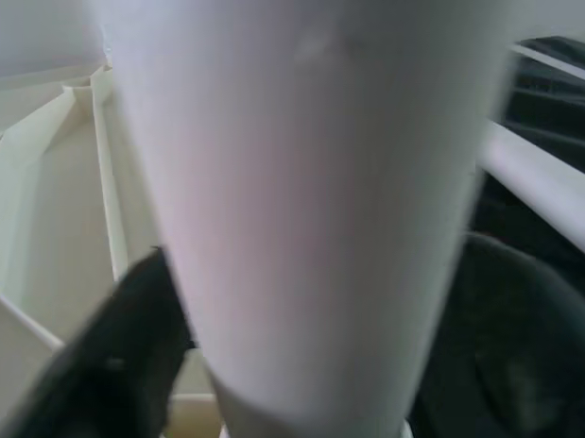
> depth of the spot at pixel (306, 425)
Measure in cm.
roughly 6.1 centimeters
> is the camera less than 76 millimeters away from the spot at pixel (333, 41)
yep
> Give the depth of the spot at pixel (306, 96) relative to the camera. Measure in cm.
roughly 4.2 centimeters
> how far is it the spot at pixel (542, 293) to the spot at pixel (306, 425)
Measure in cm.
roughly 4.5 centimeters
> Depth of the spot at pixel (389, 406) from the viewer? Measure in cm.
roughly 6.3 centimeters
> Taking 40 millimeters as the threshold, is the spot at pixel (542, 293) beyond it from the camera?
yep
